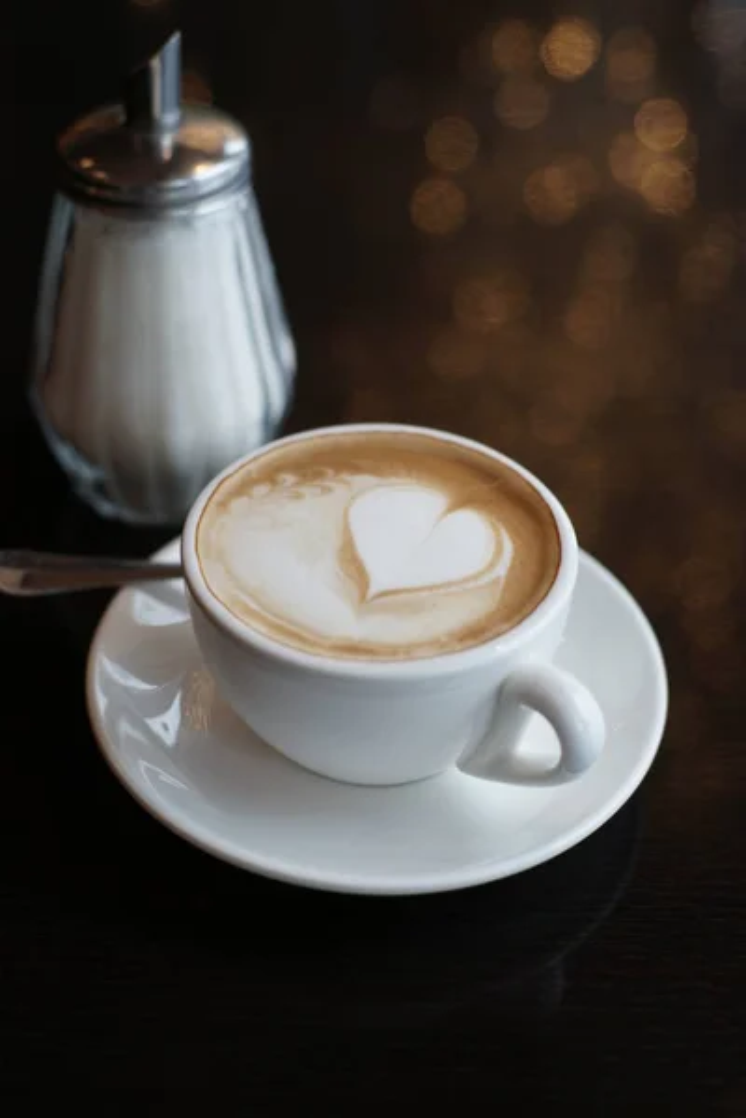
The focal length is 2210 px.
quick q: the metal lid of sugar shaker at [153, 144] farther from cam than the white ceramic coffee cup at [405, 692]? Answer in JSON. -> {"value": true}
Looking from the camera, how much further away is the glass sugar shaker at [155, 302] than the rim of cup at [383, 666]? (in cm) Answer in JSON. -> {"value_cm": 12.2}
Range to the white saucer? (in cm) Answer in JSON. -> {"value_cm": 59.3}
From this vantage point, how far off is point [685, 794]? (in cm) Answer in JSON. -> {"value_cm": 62.1}
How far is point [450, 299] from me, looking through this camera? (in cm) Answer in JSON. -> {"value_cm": 82.8}
